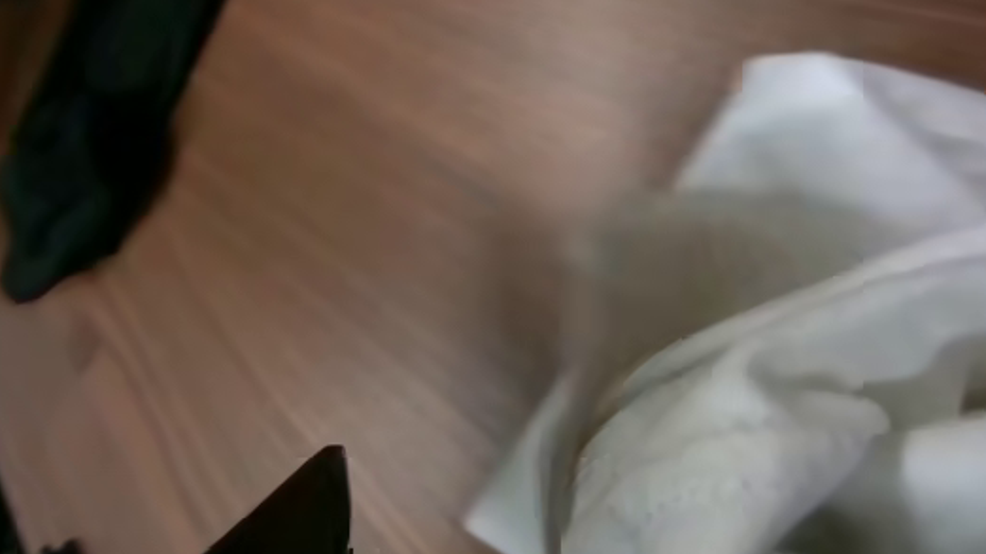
Is the cloth at (843, 278) at a distance of less than 0.24 metres from the tips of the gripper fingers? True or false?
=> True.
sideways offset the black garment at (82, 169) vs gripper
=> 0.249 metres left.
How far forward along the gripper's pointing direction does the black garment at (82, 169) sit relative to the gripper's fingertips?
=> 0.278 metres.
